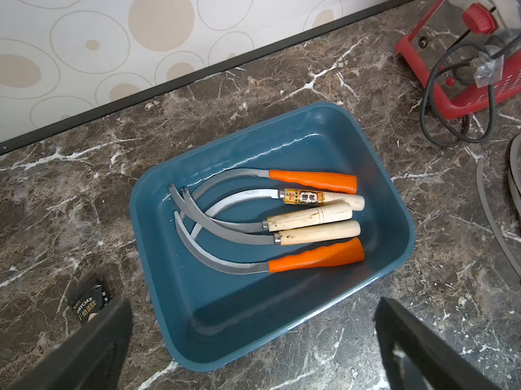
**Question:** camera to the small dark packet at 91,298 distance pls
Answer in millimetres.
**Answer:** Depth: 339mm.

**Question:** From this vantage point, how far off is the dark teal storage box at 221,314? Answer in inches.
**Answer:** The depth is 13.9in.

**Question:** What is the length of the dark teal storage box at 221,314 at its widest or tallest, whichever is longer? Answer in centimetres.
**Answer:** That's around 35.1cm.

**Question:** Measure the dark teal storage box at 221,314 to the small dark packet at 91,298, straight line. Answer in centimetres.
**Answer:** It's about 17.9cm.

